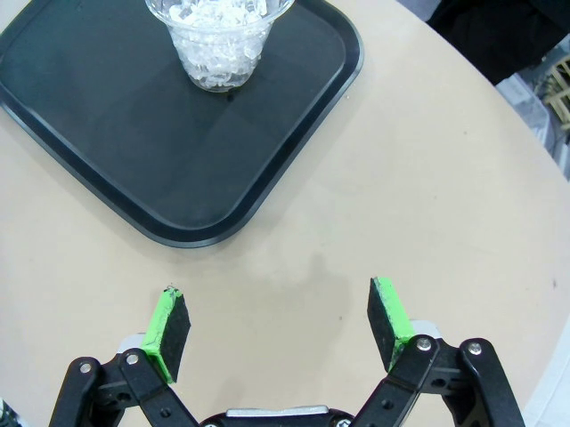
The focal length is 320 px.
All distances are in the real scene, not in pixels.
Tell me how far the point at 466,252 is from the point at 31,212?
1.313ft

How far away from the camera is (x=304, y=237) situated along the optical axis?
25.3cm

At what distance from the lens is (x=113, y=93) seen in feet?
0.802

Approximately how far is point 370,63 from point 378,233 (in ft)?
0.547

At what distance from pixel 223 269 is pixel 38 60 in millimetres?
299

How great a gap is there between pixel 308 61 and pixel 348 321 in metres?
0.228

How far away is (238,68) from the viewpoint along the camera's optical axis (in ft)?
0.695

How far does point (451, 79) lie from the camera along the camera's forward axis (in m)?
0.298

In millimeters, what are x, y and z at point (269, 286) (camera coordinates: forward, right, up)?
(243, -15, -51)

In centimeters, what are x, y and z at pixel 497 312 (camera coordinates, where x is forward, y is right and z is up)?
(27.0, 21.1, -9.4)

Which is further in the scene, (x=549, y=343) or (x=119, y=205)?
(x=549, y=343)

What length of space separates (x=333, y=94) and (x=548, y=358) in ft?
1.289

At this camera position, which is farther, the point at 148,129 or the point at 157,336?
the point at 148,129

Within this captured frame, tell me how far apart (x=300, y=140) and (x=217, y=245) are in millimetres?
106

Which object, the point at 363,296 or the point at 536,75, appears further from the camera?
the point at 536,75

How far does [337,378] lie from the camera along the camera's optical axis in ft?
0.783

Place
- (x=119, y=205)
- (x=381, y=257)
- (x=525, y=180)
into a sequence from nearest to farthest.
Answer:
(x=119, y=205)
(x=381, y=257)
(x=525, y=180)

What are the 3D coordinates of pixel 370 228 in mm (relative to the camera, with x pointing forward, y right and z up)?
(262, 68, -7)

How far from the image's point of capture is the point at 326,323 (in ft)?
0.803

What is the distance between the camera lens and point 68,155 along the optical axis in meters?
0.226

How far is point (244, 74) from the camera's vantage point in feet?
0.757

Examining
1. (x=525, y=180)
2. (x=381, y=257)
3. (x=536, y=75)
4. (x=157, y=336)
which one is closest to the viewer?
(x=157, y=336)

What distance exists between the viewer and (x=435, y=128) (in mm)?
285
